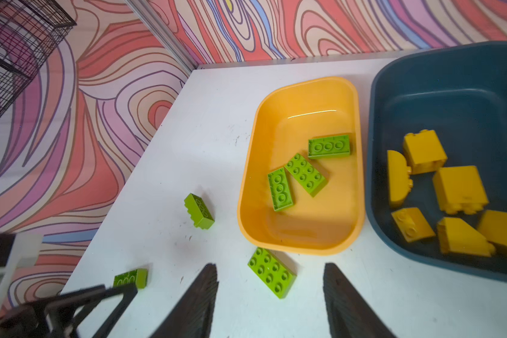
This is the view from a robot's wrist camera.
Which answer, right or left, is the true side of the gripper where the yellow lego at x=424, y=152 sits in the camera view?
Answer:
right
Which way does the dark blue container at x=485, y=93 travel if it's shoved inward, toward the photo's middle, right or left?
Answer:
left
